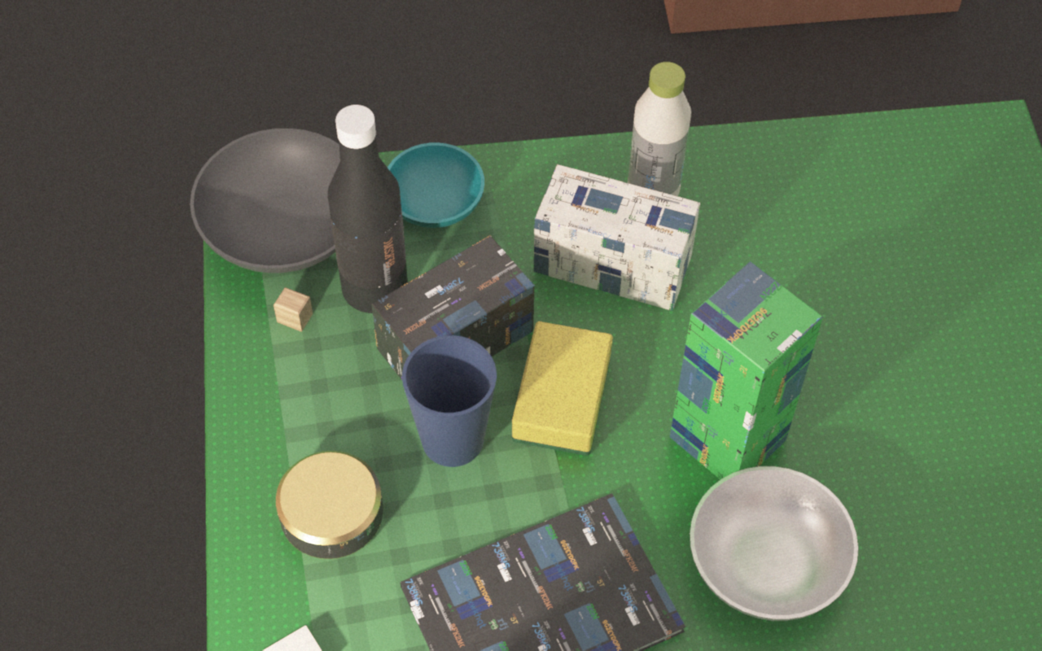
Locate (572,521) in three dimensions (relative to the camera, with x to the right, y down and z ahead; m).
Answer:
(0.042, 0.160, 1.341)

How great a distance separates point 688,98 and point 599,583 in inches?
52.06

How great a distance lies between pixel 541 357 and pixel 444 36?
126.7 centimetres

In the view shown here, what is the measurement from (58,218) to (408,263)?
3.429ft

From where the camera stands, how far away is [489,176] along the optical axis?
1547mm

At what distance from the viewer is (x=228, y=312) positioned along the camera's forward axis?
1.463 metres

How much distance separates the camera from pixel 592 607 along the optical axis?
1301mm

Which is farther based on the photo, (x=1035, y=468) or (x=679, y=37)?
(x=679, y=37)

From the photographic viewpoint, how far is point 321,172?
1529mm

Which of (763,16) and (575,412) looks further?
(763,16)

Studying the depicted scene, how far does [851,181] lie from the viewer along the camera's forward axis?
1.548 m

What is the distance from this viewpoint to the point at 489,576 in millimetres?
1314

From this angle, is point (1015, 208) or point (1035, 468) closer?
point (1035, 468)

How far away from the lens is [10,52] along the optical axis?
8.326 feet

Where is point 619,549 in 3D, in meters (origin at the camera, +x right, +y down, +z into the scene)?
(0.079, 0.181, 1.328)

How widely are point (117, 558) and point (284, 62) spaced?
847mm

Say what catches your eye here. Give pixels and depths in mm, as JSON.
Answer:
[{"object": "box", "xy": [457, 304], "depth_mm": 1380}, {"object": "bottle", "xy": [660, 132], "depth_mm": 1438}]

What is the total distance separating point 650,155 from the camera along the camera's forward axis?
1.468 meters
